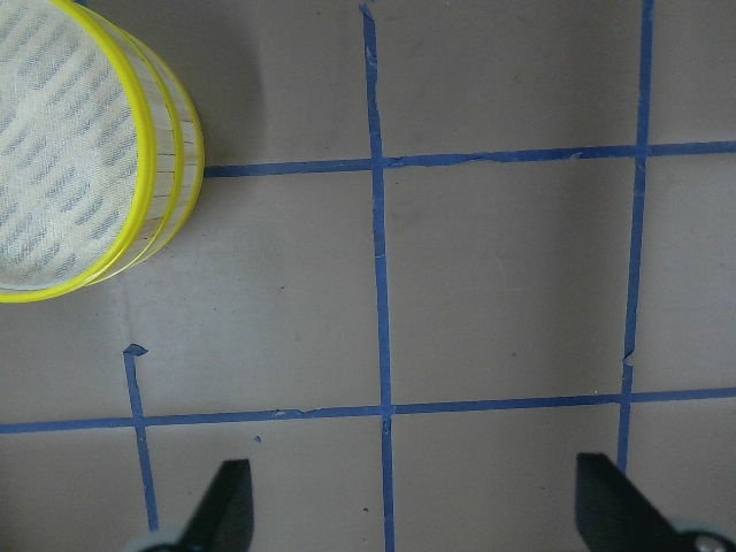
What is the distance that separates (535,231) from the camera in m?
0.49

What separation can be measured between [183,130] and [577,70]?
1.096 feet

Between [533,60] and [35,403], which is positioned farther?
[35,403]

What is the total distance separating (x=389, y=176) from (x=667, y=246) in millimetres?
265

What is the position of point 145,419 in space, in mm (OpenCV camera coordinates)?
(-222, 141, 528)

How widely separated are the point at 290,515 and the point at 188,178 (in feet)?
1.16

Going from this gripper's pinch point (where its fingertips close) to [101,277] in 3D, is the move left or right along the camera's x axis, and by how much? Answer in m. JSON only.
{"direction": "left", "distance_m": 0.212}

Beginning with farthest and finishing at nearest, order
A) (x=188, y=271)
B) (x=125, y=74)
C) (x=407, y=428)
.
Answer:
(x=407, y=428)
(x=188, y=271)
(x=125, y=74)

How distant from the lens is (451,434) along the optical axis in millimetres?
532

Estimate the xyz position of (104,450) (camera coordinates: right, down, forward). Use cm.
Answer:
(-26.7, 17.5, 53.5)

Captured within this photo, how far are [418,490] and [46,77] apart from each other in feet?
1.59

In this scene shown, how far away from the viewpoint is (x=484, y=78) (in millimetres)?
461

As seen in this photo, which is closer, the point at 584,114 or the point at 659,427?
the point at 584,114

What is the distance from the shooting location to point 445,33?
0.45 m

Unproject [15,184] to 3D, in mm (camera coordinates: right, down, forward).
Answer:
(-262, -68, 393)

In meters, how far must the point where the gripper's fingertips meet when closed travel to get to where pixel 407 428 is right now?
0.38

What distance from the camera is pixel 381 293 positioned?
1.645 ft

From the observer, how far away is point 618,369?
51.9cm

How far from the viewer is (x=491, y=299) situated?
50.3cm

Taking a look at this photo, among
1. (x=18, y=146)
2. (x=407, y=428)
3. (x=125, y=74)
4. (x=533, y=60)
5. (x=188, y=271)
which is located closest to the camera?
(x=125, y=74)

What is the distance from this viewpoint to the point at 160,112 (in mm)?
379

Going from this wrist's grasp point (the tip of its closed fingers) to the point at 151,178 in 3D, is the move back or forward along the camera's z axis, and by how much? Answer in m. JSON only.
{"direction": "forward", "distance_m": 0.203}

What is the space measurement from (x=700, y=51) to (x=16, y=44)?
1.770 feet

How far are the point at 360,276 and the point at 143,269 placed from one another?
0.20 metres

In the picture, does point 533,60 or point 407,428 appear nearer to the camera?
point 533,60

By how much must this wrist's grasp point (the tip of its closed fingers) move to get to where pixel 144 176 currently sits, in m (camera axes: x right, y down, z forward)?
(-0.163, -0.124, 0.198)

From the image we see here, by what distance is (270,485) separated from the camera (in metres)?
0.54
